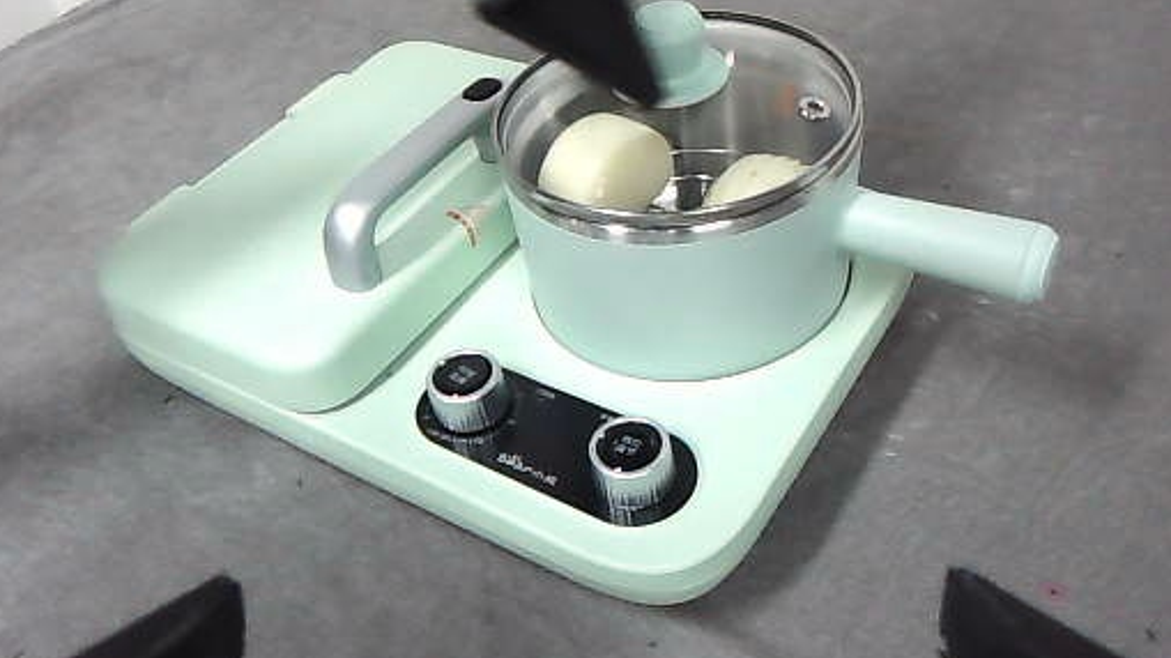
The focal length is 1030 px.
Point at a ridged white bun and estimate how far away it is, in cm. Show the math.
Position in the image: (755, 178)
Endpoints: (709, 189), (797, 160)
Size in the image = √((797 − 709)² + (189 − 160)²) = 93 px
Actual size ≈ 3.8 cm
Distance from the camera = focal length × actual size ÷ size in the image = 1030 × 3.8 ÷ 93 = 42.1 cm
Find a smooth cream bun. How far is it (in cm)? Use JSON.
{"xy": [603, 164], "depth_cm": 46.0}
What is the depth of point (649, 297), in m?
0.419
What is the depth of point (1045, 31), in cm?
70.1
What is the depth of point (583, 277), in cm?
42.9
